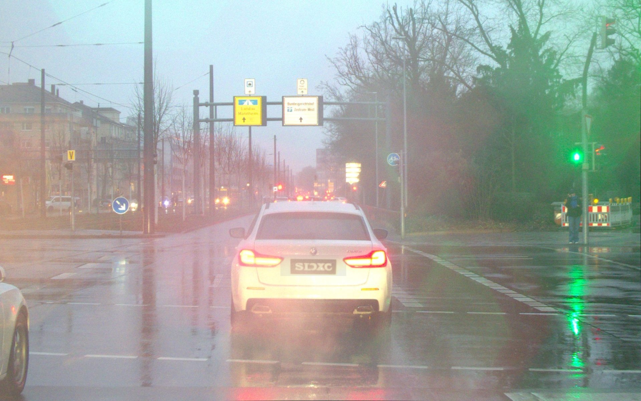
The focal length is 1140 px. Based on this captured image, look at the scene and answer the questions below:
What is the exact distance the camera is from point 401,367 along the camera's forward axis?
1203cm

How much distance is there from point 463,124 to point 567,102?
8.03m

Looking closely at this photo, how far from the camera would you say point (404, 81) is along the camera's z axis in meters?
64.8

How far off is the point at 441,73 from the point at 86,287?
2166 cm

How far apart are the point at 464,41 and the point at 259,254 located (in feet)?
186

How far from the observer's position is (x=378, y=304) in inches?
476

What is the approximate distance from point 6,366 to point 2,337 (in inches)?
9.7

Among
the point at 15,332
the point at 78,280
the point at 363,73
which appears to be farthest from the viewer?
the point at 363,73

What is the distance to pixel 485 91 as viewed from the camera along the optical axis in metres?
56.7

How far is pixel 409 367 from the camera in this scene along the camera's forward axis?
11965mm

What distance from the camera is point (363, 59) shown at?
214ft

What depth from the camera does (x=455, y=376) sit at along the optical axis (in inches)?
466

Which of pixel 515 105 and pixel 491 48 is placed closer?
pixel 515 105

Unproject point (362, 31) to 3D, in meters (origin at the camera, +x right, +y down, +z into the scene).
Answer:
(2.49, -9.27, 64.86)

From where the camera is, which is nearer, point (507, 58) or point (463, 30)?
point (507, 58)

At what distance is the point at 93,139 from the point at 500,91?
1059 inches

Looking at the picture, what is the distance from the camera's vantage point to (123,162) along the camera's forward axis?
1604 inches

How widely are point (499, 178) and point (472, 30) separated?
502 inches

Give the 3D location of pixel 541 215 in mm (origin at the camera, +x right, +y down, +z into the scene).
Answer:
(9787, 820, 50104)

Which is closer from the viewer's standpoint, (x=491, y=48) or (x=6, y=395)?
(x=6, y=395)

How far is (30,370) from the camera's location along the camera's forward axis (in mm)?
8788

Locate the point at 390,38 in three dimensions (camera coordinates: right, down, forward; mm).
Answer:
(4077, -8905, 64844)

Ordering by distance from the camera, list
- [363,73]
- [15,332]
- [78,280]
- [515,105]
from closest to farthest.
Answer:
[15,332] → [78,280] → [515,105] → [363,73]
